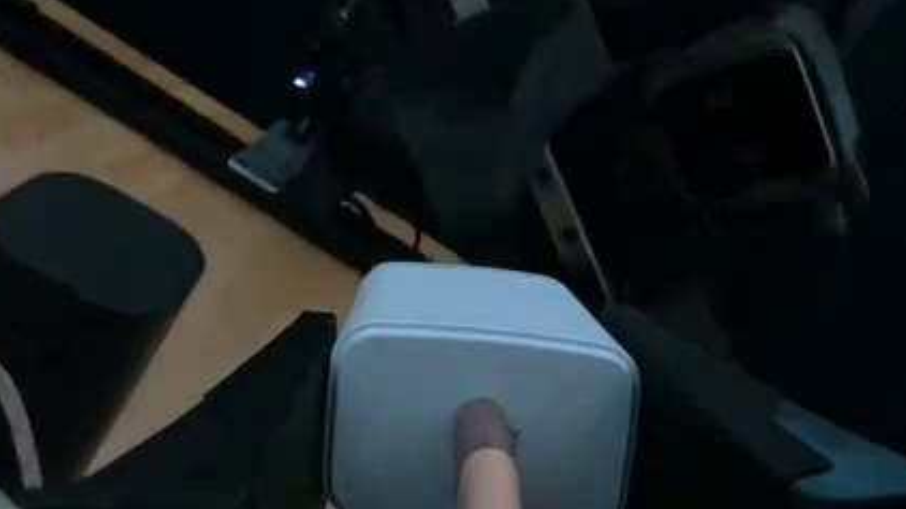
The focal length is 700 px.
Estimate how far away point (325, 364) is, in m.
0.087
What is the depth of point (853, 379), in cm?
72.1
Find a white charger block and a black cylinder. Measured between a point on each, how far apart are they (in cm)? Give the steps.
White charger block: pixel (462, 336), depth: about 8.4 cm
Black cylinder: pixel (80, 271), depth: about 18.6 cm
Gap across the image: about 9.2 cm
Depth gap = 18.6 - 8.4 = 10.2 cm
Total distance = sqrt(gap across the image^2 + depth gap^2) = sqrt(9.2^2 + 10.2^2) = 13.7 cm
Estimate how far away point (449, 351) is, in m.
0.084
